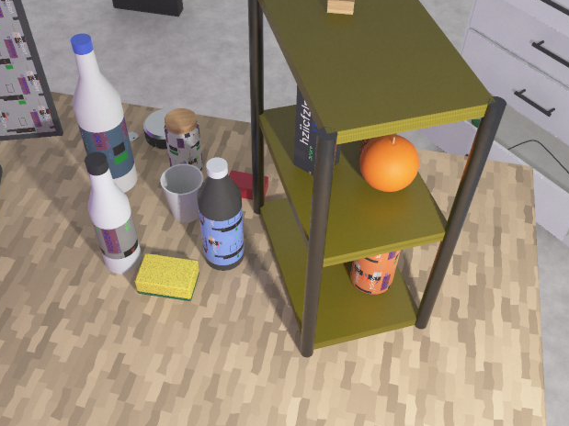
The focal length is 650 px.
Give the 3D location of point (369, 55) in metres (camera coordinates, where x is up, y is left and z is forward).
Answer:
(0.173, -0.094, 0.715)

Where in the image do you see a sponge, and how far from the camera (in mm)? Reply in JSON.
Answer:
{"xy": [167, 276], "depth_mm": 1004}

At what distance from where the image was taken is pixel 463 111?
2.176 ft

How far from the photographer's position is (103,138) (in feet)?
3.46

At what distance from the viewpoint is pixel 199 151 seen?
45.48 inches

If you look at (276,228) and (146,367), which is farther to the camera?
(276,228)

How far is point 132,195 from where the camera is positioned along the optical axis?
1157mm

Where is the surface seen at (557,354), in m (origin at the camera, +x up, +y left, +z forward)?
(-0.390, -0.749, 1.806)

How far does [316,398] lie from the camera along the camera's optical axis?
3.009ft

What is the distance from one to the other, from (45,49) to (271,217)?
1.96m

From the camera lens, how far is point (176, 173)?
109.9 cm

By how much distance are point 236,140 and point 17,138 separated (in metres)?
0.40

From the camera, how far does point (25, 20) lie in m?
0.89

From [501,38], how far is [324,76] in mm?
1357

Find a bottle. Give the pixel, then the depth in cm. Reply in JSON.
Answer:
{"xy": [221, 218], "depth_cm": 95.4}

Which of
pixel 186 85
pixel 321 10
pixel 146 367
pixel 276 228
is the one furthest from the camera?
pixel 186 85

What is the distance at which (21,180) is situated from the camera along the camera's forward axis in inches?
46.25

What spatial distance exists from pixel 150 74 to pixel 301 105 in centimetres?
189.0

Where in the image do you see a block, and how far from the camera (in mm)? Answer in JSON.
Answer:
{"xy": [341, 3], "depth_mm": 755}

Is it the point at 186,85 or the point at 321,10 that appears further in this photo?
the point at 186,85
